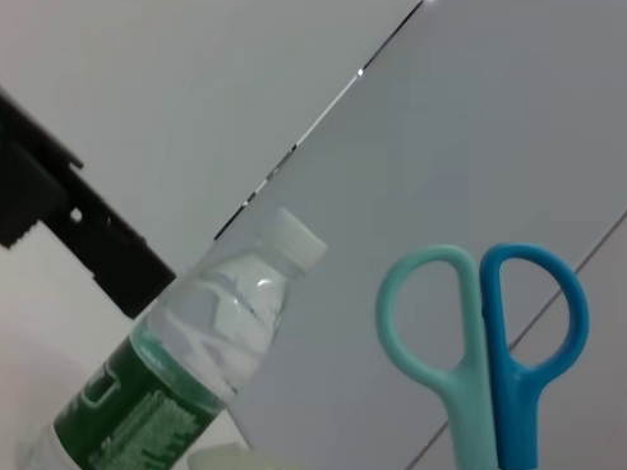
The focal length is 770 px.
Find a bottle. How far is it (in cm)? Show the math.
Location: (207, 332)
Endpoints: (134, 329), (223, 406)
Size in pixels = √((223 - 134)² + (406 - 329)²) = 118 px
True size ≈ 5.6 cm
Depth = focal length · true size / size in pixels = 770 · 5.6 / 118 = 36.5 cm
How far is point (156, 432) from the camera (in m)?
0.353
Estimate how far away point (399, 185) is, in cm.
73.1
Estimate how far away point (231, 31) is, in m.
0.801
